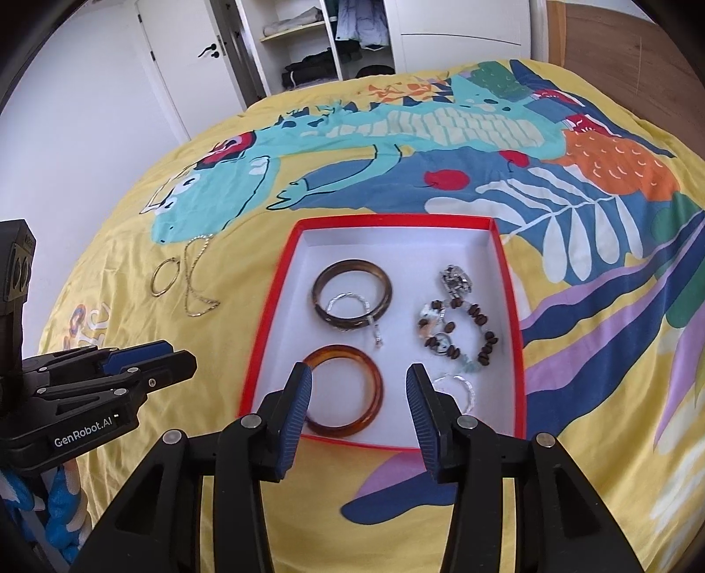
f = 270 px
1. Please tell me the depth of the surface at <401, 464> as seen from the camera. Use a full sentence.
Seen from the camera, the surface at <401, 464> lies at a depth of 170 mm.
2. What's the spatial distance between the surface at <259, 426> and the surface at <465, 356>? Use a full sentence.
The distance from the surface at <259, 426> to the surface at <465, 356> is 180 mm.
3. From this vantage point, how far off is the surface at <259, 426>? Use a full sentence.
The camera is separated from the surface at <259, 426> by 70 mm.
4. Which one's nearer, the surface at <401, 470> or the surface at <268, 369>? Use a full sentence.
Looking at the surface at <401, 470> and the surface at <268, 369>, what sits nearer the lens is the surface at <401, 470>.
